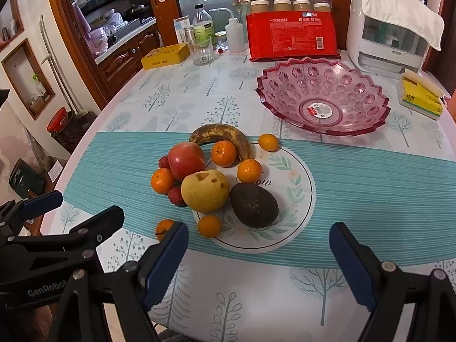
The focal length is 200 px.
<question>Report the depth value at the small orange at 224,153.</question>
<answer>32.8 centimeters.</answer>
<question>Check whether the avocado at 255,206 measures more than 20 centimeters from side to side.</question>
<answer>No</answer>
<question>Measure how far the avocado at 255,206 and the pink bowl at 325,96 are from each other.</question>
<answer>It's about 33.3 centimeters.</answer>
